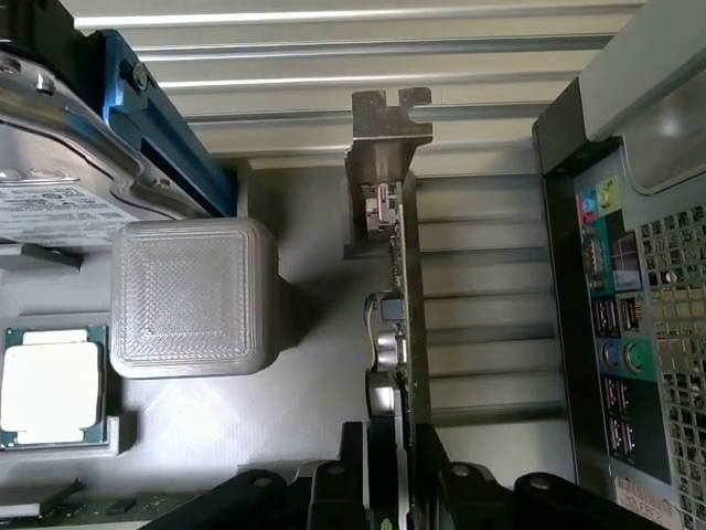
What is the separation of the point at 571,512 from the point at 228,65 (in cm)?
25.0

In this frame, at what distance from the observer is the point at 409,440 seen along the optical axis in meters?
0.121

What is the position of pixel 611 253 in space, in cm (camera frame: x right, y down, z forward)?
(11.3, -0.7, 18.8)

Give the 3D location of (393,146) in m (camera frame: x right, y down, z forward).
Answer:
(0.010, -0.031, 0.107)

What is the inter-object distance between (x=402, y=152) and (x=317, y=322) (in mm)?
121

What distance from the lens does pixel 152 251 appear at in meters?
0.076

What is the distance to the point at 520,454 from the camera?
214 mm

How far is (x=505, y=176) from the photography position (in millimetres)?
232

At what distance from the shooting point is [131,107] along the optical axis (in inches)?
3.79

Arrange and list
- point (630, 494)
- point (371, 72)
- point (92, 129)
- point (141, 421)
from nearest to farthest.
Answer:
1. point (92, 129)
2. point (630, 494)
3. point (141, 421)
4. point (371, 72)

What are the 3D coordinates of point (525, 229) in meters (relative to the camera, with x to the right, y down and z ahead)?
(0.092, -0.022, 0.229)

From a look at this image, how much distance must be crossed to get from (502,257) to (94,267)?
0.207 metres

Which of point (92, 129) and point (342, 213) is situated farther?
point (342, 213)

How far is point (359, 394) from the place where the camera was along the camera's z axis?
0.212m

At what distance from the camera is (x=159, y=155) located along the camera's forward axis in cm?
11.9

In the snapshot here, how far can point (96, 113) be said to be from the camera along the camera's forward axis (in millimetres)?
91

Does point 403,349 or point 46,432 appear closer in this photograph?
point 403,349

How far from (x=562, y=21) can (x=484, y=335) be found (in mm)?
184

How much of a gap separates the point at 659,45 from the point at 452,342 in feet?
0.476

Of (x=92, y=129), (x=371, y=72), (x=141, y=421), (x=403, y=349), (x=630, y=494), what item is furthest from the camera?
(x=371, y=72)

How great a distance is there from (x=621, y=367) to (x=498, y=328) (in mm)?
57

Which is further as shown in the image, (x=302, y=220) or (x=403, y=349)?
(x=302, y=220)

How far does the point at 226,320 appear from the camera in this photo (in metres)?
0.074
